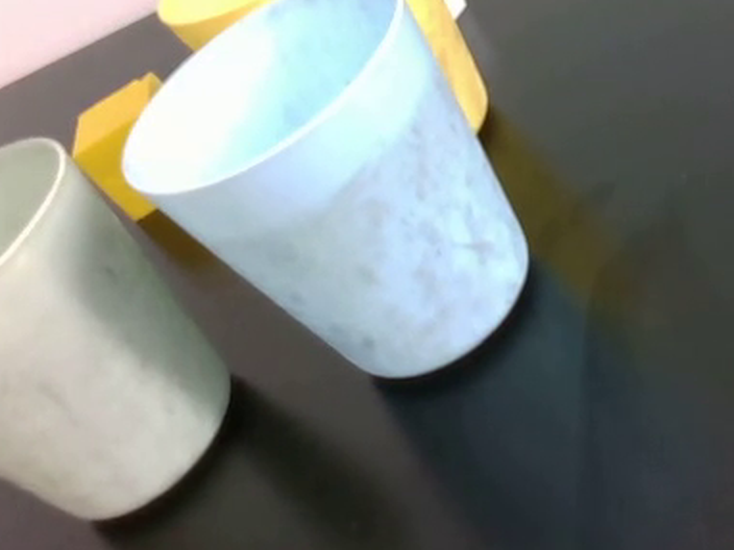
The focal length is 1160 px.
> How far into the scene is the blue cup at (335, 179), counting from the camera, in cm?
Close to 23.3 cm.
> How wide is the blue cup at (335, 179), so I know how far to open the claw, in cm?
I'd estimate 6.1 cm.
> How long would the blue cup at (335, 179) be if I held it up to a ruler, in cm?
About 9.9 cm.
